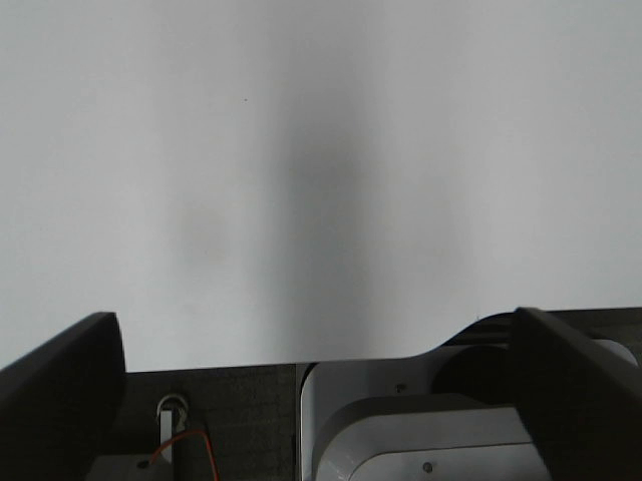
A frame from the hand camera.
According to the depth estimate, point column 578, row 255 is 29 cm from the camera.
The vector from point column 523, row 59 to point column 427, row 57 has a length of 5 cm.
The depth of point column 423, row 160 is 28 cm.
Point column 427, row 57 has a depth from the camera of 27 cm.
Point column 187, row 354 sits 27 cm from the camera.
